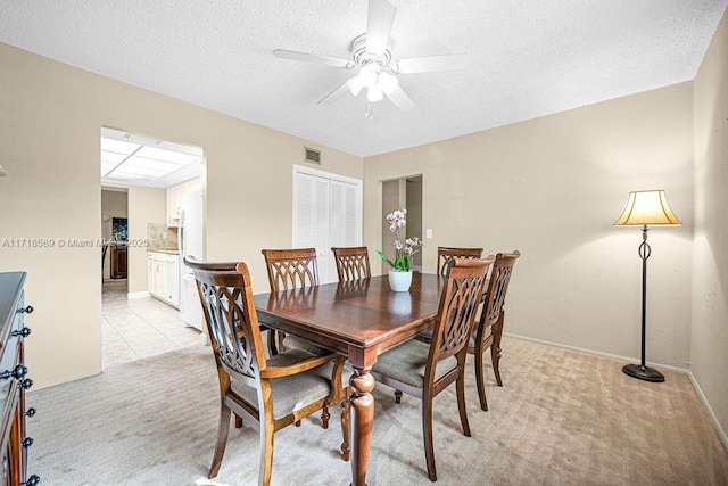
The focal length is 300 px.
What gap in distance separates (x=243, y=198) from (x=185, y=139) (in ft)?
2.52

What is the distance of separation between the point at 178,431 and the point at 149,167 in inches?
167

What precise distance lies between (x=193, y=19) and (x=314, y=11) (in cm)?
74

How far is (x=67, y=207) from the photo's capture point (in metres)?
2.28

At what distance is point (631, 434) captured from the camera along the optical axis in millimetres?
1692

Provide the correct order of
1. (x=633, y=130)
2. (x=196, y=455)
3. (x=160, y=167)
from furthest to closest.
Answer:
(x=160, y=167)
(x=633, y=130)
(x=196, y=455)

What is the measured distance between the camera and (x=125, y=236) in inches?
302

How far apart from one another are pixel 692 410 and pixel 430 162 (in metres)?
3.24

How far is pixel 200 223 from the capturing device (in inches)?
127

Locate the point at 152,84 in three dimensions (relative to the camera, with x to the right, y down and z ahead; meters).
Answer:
(-1.77, -1.33, 2.55)

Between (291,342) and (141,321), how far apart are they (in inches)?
126

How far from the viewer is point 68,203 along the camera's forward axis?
229cm

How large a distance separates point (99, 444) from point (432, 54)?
305 cm

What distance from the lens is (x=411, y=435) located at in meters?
1.68

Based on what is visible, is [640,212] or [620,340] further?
[620,340]

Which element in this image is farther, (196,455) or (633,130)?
(633,130)

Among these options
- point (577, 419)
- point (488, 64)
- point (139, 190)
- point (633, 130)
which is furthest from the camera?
point (139, 190)

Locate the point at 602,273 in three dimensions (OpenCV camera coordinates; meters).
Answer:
(2.20, 0.28, 2.82)

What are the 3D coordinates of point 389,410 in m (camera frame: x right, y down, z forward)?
(0.16, 1.05, 1.91)

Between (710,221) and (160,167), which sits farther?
(160,167)

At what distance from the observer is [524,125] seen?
3.25 m

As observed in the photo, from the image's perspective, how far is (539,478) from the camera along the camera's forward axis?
4.56 feet

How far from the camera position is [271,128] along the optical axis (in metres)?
3.55
